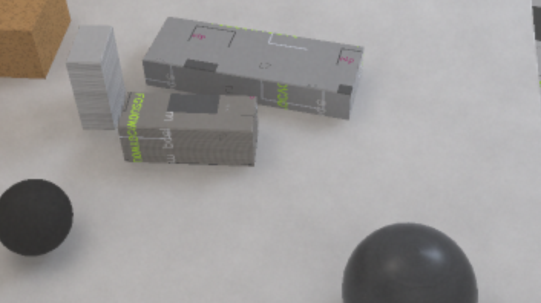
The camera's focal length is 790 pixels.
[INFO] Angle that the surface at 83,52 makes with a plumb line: 90°
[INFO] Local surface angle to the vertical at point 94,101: 0°
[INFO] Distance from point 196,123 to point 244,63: 6.9 centimetres
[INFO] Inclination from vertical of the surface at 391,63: 90°
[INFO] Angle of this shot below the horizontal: 48°
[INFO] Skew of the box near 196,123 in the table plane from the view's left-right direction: 4°
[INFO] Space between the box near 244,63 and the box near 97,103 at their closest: 1.5 centimetres
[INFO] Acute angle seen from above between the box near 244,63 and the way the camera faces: 74°
